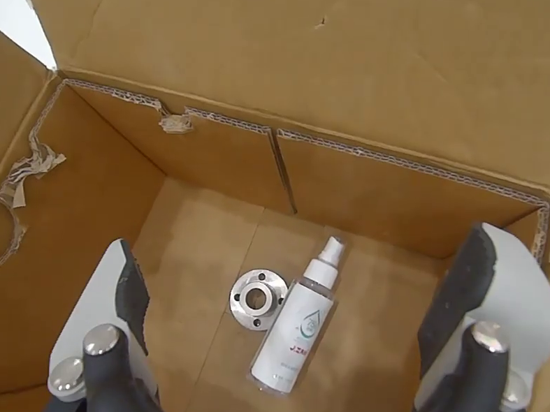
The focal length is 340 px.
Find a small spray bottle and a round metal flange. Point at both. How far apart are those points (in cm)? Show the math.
Small spray bottle: at (279, 360), depth ≈ 25.6 cm
Round metal flange: at (257, 294), depth ≈ 30.9 cm
Gap across the image ≈ 4.7 cm
Depth gap = 30.9 - 25.6 = 5.3 cm
Total distance = sqrt(gap across the image^2 + depth gap^2) = sqrt(4.7^2 + 5.3^2) = 7.1 cm
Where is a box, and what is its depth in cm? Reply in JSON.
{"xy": [394, 63], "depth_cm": 14.3}
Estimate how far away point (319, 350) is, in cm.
29.8
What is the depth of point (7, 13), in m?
0.456
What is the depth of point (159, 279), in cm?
32.9
